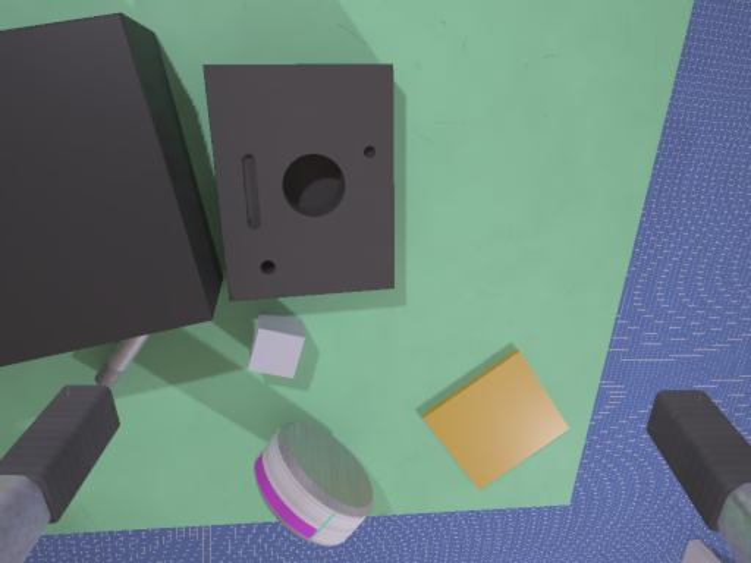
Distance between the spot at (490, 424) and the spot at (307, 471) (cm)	16.6
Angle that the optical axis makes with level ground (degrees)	69
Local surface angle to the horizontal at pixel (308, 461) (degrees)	90
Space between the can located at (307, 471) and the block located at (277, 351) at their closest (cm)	3.8
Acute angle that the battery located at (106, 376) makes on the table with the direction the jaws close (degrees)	53
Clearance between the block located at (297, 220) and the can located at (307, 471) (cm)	9.6
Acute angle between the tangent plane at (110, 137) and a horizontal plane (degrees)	0
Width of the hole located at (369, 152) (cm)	0.7
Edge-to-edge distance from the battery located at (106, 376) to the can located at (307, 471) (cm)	10.7
